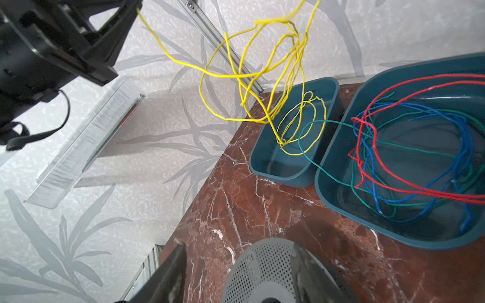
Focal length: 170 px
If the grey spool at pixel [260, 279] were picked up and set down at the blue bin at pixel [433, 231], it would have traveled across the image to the right.
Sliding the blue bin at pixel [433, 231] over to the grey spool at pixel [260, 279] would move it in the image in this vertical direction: down.
